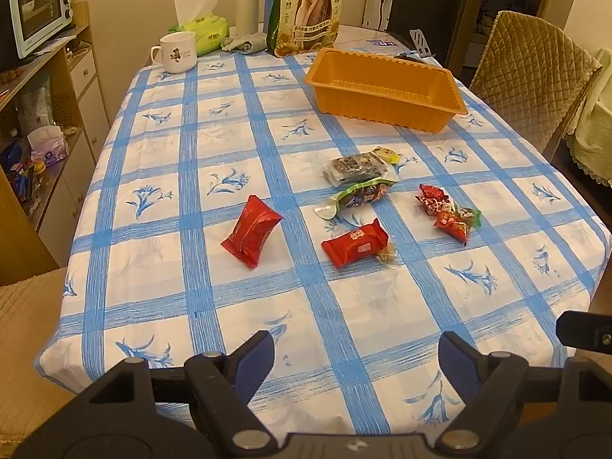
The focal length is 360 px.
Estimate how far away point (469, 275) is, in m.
0.393
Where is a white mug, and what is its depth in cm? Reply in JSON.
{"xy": [178, 46], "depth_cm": 60.4}
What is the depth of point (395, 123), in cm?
58.4
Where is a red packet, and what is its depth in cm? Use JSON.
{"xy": [255, 223], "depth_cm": 34.7}
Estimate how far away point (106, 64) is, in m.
1.118
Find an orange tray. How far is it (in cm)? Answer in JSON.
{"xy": [431, 89], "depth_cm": 68.5}
